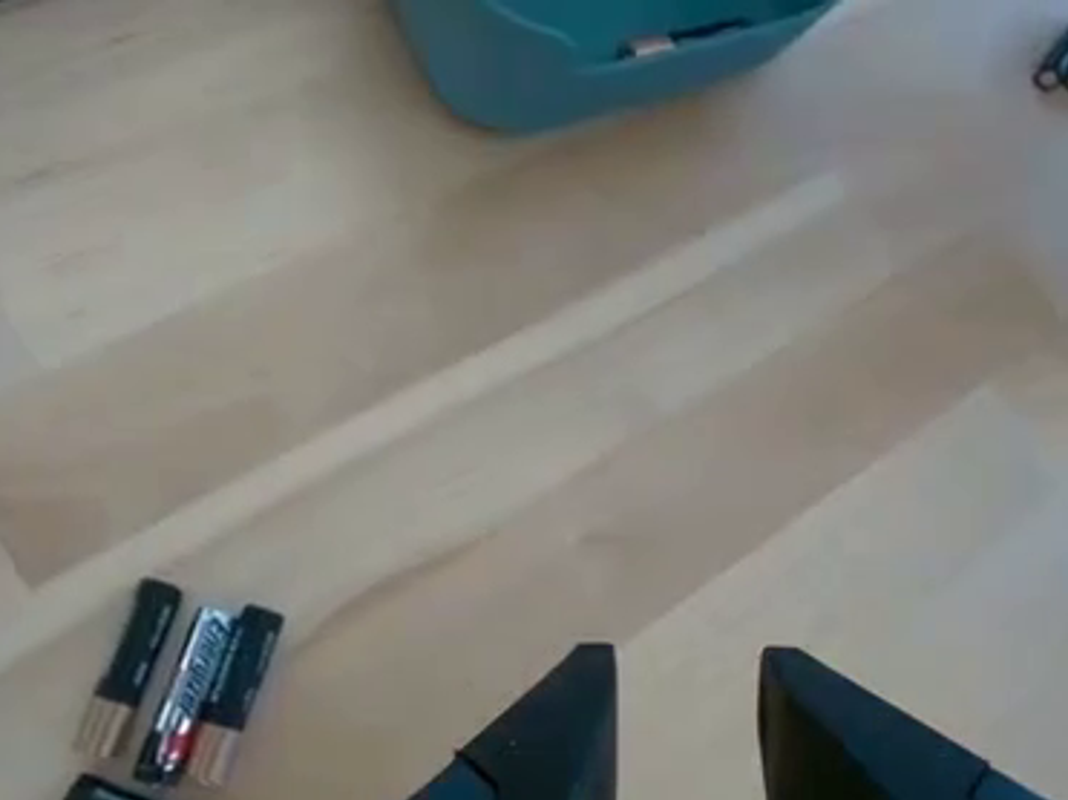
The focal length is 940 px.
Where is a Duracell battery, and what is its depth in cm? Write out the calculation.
Position in the image: (110, 715)
Edges: (94, 754), (163, 583)
Size in pixels = √((163 − 94)² + (754 − 583)²) = 184 px
Actual size ≈ 4.2 cm
Distance from the camera = focal length × actual size ÷ size in pixels = 940 × 4.2 ÷ 184 = 21.5 cm
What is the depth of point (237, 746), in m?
0.23
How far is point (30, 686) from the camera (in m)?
0.22
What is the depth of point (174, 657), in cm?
22.6
